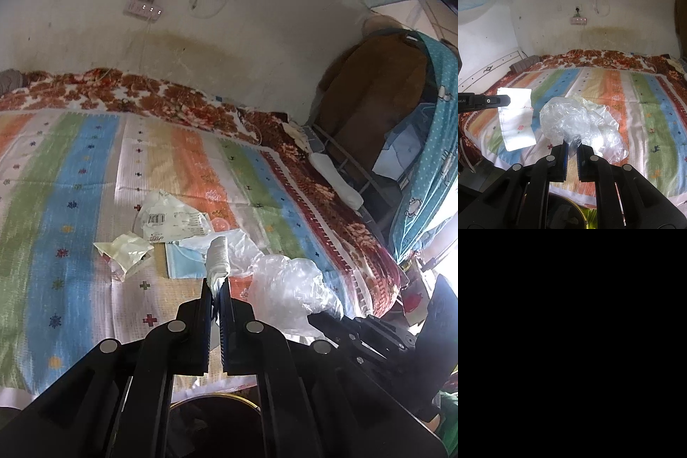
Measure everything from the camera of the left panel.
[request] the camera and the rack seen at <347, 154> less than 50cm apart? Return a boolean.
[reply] false
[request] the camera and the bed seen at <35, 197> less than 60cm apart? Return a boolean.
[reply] true
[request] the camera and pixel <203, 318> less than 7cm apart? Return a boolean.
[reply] false
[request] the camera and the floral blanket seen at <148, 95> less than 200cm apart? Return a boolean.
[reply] true
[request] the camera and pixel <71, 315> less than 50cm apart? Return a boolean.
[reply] true
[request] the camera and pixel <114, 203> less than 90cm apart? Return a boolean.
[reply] true
